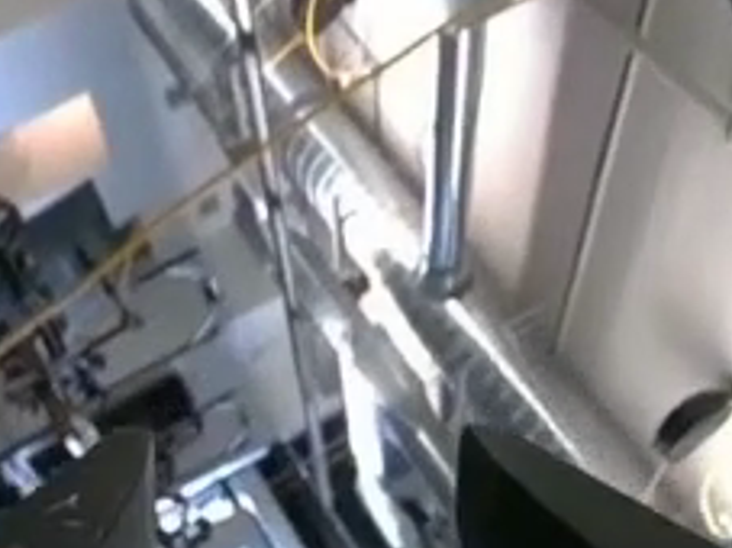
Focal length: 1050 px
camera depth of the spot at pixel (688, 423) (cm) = 392
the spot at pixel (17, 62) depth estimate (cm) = 443
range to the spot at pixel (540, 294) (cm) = 451
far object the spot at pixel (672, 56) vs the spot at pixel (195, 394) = spot at pixel (195, 394)
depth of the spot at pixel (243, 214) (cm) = 501
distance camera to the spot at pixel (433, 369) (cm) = 487
